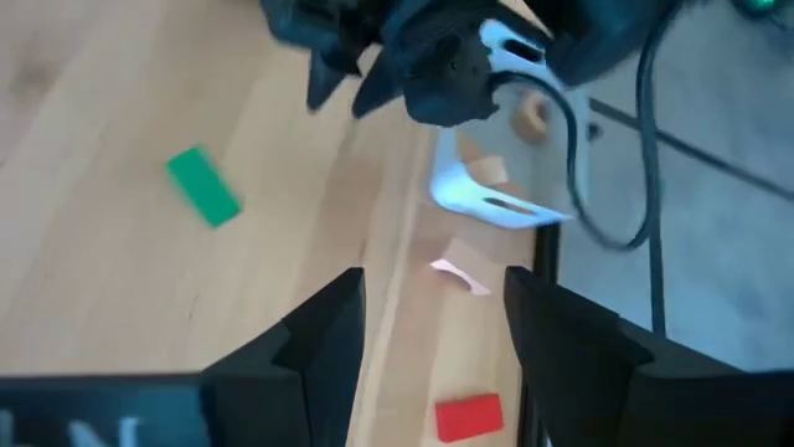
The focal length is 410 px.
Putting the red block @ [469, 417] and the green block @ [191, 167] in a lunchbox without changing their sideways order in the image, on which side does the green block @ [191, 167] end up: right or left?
Left

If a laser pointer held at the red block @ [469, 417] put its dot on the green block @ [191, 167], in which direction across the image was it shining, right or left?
Left

